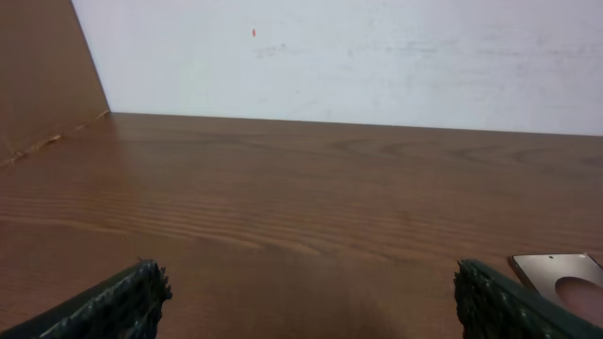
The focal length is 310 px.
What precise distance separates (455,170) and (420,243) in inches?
7.04

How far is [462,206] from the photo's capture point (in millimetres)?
384

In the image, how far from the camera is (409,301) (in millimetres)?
271

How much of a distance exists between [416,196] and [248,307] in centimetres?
25.3

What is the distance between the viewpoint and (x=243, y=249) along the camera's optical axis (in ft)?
1.072

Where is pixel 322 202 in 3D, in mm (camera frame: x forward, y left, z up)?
(392, -24, -42)

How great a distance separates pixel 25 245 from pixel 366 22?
56.0 cm

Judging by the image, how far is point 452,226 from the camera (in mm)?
352

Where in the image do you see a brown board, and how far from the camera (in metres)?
[39, 76], 0.524 metres

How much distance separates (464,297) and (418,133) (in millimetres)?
517

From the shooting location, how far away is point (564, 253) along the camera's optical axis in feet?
1.036

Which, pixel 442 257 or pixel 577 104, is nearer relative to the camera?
pixel 442 257

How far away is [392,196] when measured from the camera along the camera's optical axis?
0.402 metres

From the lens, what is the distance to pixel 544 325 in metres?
0.061

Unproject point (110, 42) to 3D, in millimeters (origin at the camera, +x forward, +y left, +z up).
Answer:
(600, 382, 252)

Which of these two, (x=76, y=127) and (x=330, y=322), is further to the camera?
(x=76, y=127)

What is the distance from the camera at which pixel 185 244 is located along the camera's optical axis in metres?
0.333

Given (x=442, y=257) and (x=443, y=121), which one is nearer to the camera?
(x=442, y=257)
